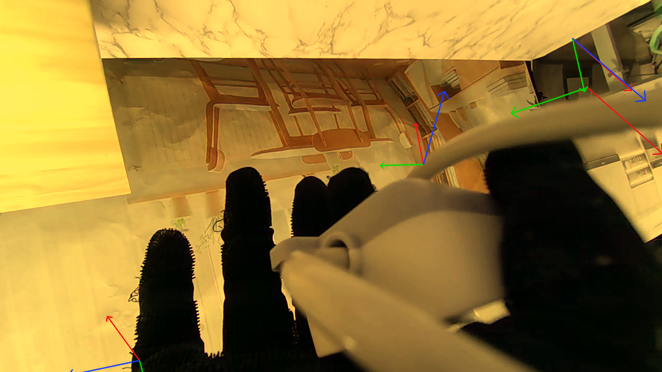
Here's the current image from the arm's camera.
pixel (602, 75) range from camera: 204 cm.
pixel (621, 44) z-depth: 167 cm.
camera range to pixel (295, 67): 80 cm.
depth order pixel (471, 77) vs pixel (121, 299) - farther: Pixel (471, 77).
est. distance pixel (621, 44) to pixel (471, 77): 140 cm.
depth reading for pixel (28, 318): 40 cm.
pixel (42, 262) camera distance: 42 cm.
